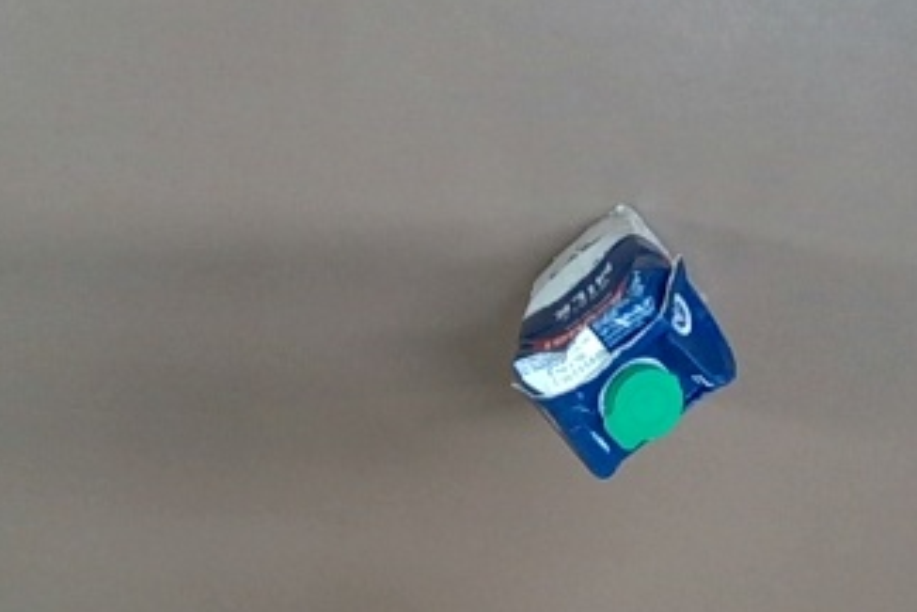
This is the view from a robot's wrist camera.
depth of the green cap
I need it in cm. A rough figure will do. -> 44 centimeters.
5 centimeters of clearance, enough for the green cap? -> Yes.
